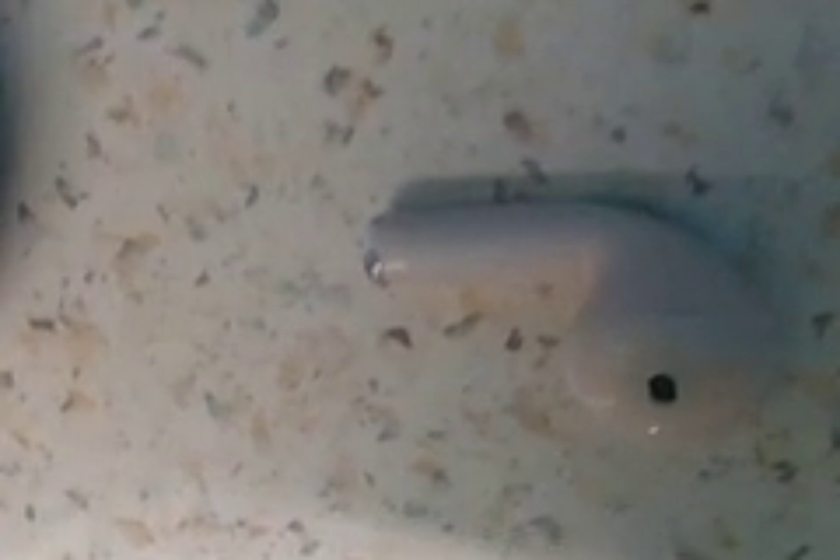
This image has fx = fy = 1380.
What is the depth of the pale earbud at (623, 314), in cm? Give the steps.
Actual size ≈ 3.0 cm
Endpoints: (450, 206), (762, 401)
Size in the image = sqrt((762 - 450)^2 + (401 - 206)^2) = 368 px
Distance from the camera = focal length * actual size / size in the image = 1380 * 3.0 / 368 = 11.2 cm
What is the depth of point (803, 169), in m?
0.105
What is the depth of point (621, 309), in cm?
11.1
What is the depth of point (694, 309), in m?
0.110
